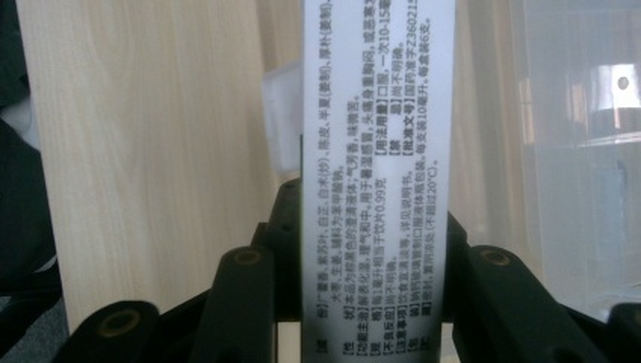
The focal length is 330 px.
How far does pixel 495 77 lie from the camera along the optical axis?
0.316 metres

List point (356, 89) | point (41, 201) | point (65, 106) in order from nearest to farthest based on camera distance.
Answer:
1. point (356, 89)
2. point (65, 106)
3. point (41, 201)

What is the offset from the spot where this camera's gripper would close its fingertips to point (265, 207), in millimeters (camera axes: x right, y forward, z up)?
(-57, 180, -17)

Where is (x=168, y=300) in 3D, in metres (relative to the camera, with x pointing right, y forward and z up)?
(-0.132, 0.285, -0.104)

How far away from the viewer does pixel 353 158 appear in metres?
0.064

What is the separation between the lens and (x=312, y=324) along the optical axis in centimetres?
6.9

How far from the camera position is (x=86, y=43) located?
256 mm

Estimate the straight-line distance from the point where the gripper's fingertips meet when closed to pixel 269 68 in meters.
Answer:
0.204

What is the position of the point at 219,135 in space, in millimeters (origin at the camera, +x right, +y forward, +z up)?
(-85, 280, 39)

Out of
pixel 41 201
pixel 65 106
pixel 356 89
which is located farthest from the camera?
pixel 41 201

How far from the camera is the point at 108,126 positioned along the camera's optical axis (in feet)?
0.867

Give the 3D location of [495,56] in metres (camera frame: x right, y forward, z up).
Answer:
(0.168, 0.314, 0.120)

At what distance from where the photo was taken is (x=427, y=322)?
0.232ft

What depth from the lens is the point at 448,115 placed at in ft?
0.214

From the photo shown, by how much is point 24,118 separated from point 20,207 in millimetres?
88

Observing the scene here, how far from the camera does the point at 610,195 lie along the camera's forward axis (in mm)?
351

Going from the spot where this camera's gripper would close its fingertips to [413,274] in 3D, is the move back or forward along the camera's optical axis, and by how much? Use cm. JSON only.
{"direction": "back", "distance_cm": 4.4}

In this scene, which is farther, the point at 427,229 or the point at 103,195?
the point at 103,195

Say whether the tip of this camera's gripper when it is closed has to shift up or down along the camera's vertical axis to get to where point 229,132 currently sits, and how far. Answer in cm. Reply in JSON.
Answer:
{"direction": "up", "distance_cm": 4.8}

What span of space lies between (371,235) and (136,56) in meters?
0.276

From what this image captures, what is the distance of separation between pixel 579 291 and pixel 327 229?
1.371ft

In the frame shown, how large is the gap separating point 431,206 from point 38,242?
1.370 ft

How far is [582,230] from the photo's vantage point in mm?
350

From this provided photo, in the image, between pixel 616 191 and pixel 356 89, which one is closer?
pixel 356 89

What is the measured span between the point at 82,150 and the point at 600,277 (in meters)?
0.525
